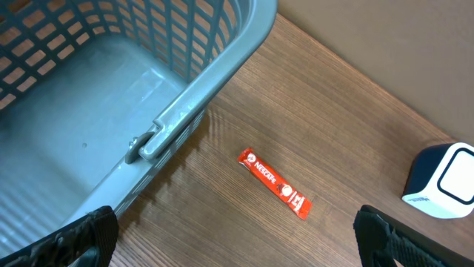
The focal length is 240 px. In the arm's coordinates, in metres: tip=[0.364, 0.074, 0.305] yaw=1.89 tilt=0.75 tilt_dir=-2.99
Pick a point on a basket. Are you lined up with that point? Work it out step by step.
Basket: at (102, 102)
Spot straight below the gripper: (206, 206)
Offset right in the picture: about -0.177 m
Offset up in the picture: about 0.159 m
Picture right, in the arm's axes = (cos(yaw), sin(yaw)) = (cos(1.89), sin(1.89)) = (-0.314, 0.949)
Picture up, in the arm's axes = (-sin(yaw), cos(yaw)) = (-0.949, -0.314)
Move = offset right * picture right + offset up * picture up = -0.177 * (-0.314, 0.949) + 0.159 * (-0.949, -0.314) = (-0.095, -0.218) m
New position = tip + move = (0.364, 0.074) + (-0.095, -0.218) = (0.269, -0.144) m
Distance to move = sqrt((-0.095)^2 + (-0.218)^2) = 0.238 m
Lined up (within 0.02 m)? 0.238 >= 0.02, so no
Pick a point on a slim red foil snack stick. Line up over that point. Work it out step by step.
Slim red foil snack stick: at (298, 203)
Spot straight below the gripper: (206, 206)
Offset right in the picture: about 0.158 m
Offset up in the picture: about 0.006 m
Picture right, in the arm's axes = (cos(yaw), sin(yaw)) = (cos(1.89), sin(1.89)) = (-0.314, 0.949)
Picture up, in the arm's axes = (-sin(yaw), cos(yaw)) = (-0.949, -0.314)
Move = offset right * picture right + offset up * picture up = 0.158 * (-0.314, 0.949) + 0.006 * (-0.949, -0.314) = (-0.055, 0.148) m
New position = tip + move = (0.364, 0.074) + (-0.055, 0.148) = (0.309, 0.222) m
Distance to move = sqrt((-0.055)^2 + 0.148^2) = 0.158 m
Lined up before moving (within 0.02 m)? 0.158 >= 0.02, so no
